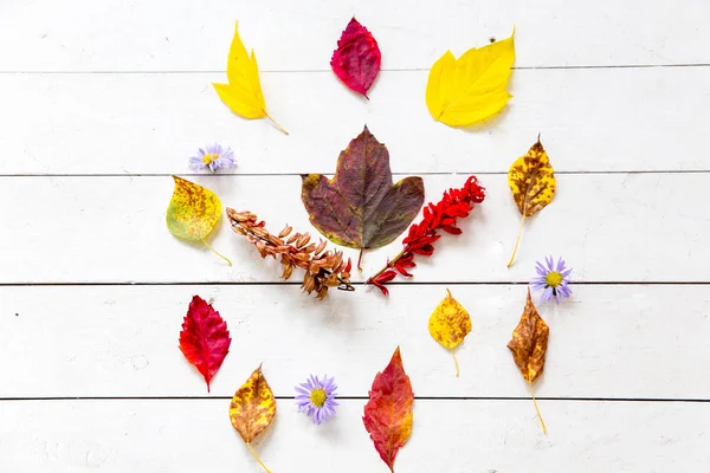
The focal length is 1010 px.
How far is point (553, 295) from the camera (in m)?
0.799
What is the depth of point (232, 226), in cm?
79.9
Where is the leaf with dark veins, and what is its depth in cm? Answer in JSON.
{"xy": [362, 198], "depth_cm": 79.5}
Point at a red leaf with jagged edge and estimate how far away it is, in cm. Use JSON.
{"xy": [204, 338], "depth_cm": 79.8}
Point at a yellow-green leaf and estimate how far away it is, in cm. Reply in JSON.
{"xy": [531, 185], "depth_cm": 80.3}
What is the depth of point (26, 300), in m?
0.809
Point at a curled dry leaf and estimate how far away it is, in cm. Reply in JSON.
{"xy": [530, 347], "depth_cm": 79.3}
